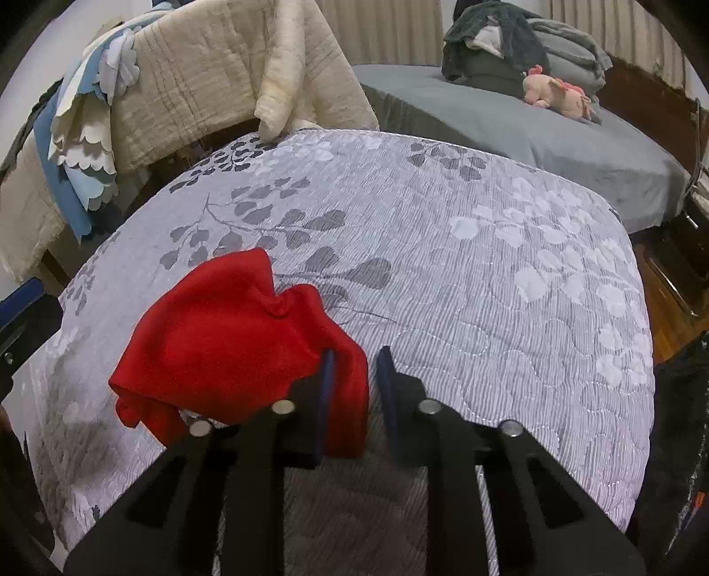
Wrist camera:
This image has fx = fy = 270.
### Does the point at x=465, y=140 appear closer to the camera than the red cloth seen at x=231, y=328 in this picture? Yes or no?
No

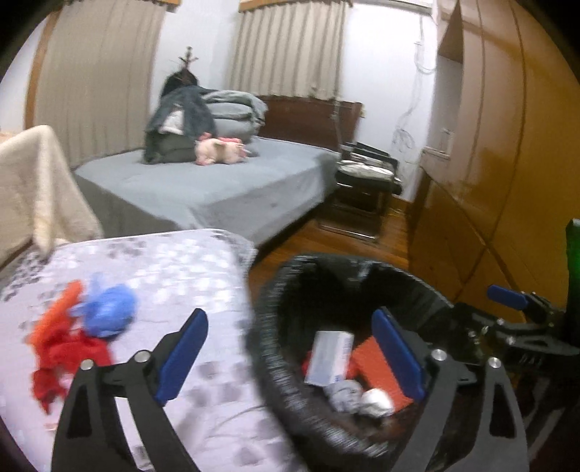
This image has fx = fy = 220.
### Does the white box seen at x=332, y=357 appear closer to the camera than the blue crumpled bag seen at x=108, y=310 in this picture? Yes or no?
No

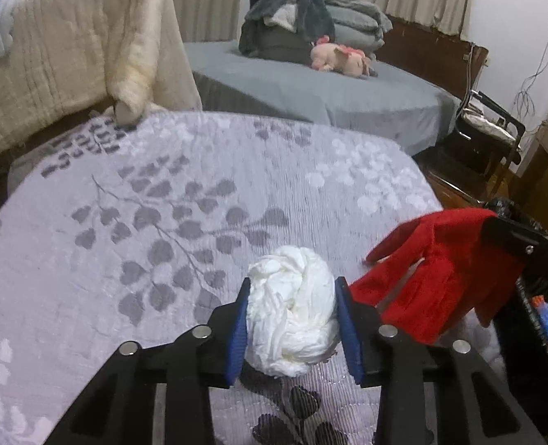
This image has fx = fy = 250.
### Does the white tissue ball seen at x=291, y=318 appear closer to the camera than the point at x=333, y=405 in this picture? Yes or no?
Yes

